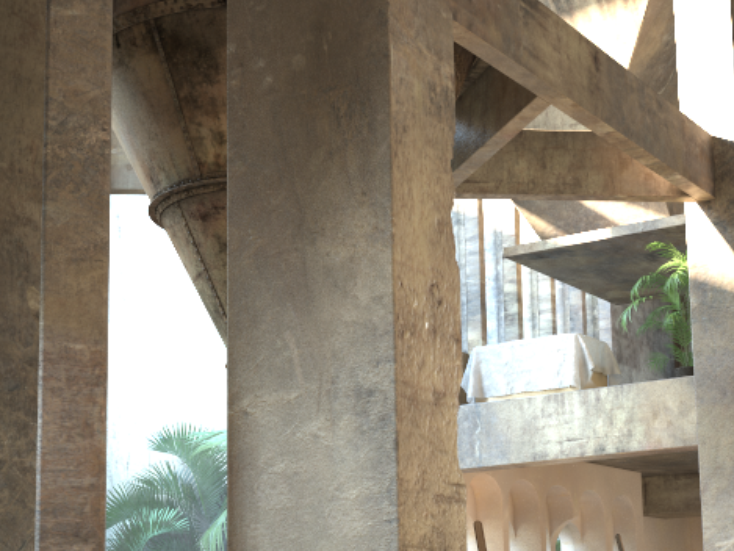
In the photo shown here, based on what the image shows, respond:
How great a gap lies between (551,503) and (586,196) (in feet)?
21.6

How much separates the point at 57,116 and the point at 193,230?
319cm

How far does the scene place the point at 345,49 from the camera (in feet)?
24.3

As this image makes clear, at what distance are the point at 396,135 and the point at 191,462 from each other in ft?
159

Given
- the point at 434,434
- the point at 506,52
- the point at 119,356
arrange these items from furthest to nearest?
1. the point at 119,356
2. the point at 506,52
3. the point at 434,434

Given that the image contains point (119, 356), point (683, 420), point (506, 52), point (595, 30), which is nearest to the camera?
point (506, 52)

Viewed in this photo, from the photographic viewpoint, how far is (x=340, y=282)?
280 inches

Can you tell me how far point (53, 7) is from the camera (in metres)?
7.65

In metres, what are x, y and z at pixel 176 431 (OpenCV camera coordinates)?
(-7.71, 6.38, 56.97)

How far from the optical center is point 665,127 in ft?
41.2

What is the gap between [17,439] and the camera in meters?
9.37

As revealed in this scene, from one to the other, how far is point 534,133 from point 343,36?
6.26m

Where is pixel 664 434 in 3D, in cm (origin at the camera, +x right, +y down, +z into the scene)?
(300, 160, 1362)

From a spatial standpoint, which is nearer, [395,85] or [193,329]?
[395,85]

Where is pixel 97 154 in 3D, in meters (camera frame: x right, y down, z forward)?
(-1.38, -0.62, 7.49)

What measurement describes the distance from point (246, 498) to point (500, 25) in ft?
14.7

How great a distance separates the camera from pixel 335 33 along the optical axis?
7.47m

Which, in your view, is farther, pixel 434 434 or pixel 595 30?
pixel 595 30

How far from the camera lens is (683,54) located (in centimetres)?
1395

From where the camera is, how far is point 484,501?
1708 cm

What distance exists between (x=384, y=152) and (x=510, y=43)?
11.4 ft

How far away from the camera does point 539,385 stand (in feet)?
50.3

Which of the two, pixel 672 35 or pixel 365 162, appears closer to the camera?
pixel 365 162
